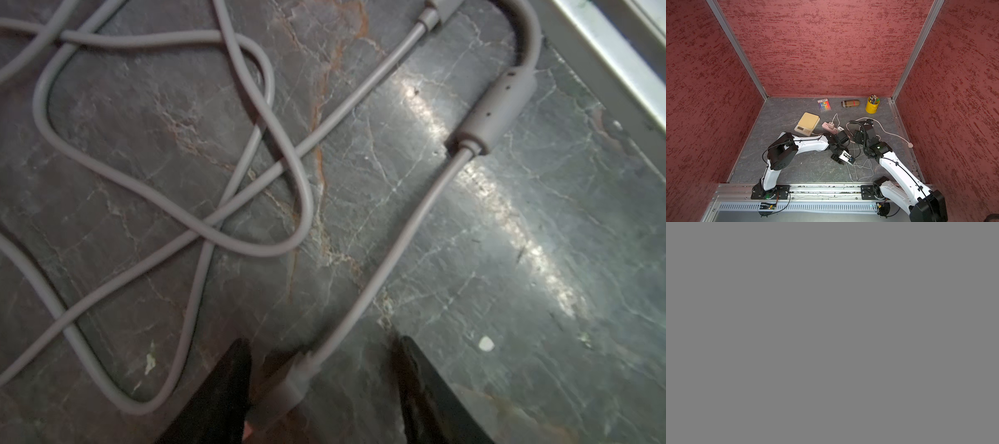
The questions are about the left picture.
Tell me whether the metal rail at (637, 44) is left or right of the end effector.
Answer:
right
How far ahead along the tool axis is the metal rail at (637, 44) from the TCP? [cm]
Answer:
Roughly 4.2 cm.
